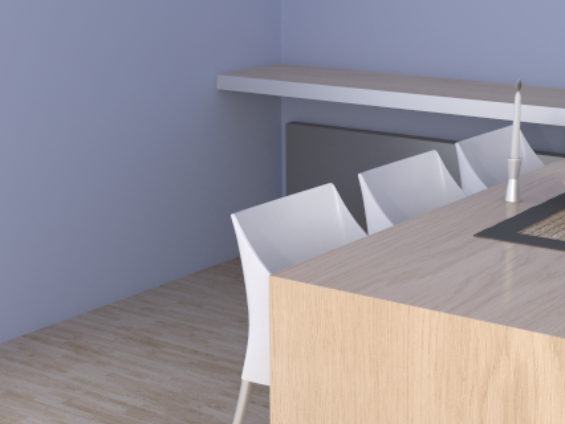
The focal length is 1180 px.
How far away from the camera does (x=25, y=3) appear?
13.8ft

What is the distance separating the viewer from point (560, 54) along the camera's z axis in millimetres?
4620

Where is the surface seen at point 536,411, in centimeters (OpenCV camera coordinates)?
(51, 40, 231)

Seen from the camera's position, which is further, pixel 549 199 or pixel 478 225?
pixel 549 199

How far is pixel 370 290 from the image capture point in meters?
2.54

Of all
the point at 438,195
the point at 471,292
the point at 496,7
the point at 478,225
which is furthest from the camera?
the point at 496,7

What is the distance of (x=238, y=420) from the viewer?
302 centimetres

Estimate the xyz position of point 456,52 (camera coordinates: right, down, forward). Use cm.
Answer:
(72, -66, 489)

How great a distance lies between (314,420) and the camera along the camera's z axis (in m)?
2.67

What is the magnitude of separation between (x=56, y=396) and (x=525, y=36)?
91.0 inches

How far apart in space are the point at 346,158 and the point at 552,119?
124cm

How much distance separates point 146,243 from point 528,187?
189 cm

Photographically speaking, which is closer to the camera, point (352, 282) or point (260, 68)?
point (352, 282)

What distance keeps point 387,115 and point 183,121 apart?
35.2 inches

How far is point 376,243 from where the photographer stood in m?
2.92

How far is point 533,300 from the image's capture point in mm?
2473

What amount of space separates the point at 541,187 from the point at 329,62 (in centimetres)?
195

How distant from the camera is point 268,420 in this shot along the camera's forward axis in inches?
142

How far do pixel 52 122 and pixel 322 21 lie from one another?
1452mm

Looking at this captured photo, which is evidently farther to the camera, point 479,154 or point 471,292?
point 479,154

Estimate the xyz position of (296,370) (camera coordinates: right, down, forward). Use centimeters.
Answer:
(3, 36, 267)

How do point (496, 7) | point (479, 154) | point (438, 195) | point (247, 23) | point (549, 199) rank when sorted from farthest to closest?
point (247, 23), point (496, 7), point (479, 154), point (438, 195), point (549, 199)

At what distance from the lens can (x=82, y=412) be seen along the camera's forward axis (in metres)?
3.68
